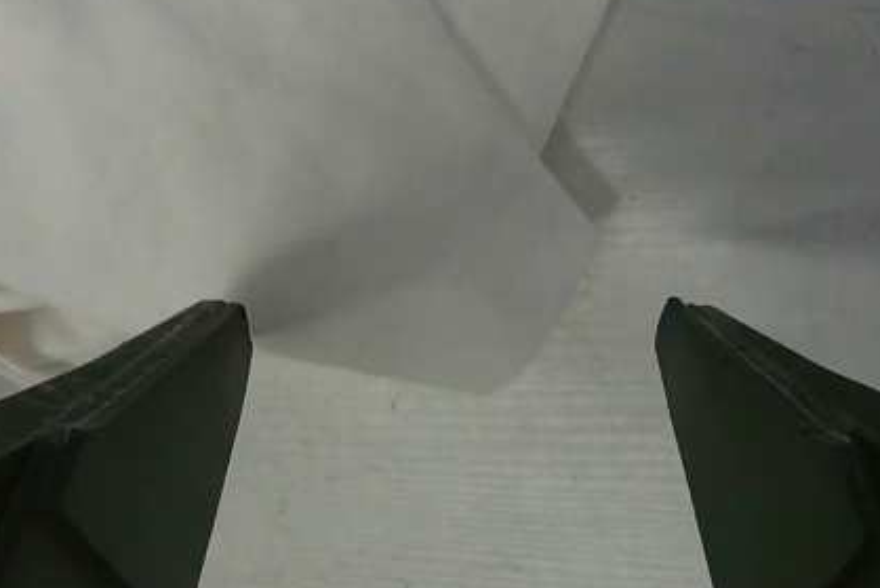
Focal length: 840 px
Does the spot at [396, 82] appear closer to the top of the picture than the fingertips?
Yes
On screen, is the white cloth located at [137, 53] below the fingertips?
No
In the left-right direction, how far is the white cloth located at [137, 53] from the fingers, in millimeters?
Left: 56 mm
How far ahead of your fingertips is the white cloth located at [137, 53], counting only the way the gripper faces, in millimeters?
Around 37 mm
